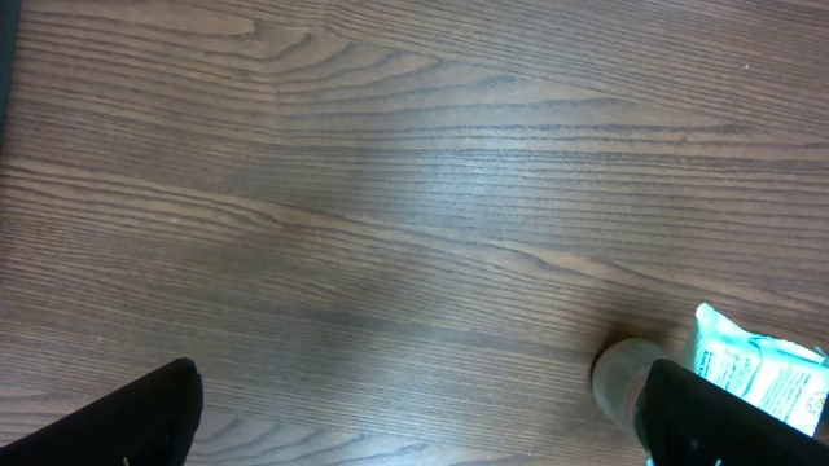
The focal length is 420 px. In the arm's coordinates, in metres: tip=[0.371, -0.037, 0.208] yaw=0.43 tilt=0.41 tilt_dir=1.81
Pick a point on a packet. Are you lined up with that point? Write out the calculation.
Packet: pixel (749, 374)
Going straight down, the gripper lands at: (390, 263)
Gap right in the image ≈ 0.271 m
Gap up in the image ≈ -0.084 m
Image right, in the arm's axes = (cos(yaw), sin(yaw)) = (cos(0.43), sin(0.43)) = (0.909, 0.417)
Image up, in the arm's axes = (-sin(yaw), cos(yaw)) = (-0.417, 0.909)
Move = gap right * image right + gap up * image up = 0.271 * (0.909, 0.417) + (-0.084) * (-0.417, 0.909) = (0.281, 0.037) m
Goal = tip + move = (0.371, -0.037) + (0.281, 0.037) = (0.652, 0.000) m
Distance to move = sqrt(0.281^2 + 0.037^2) = 0.283 m
Lined up (within 0.02 m)? 0.283 >= 0.02, so no
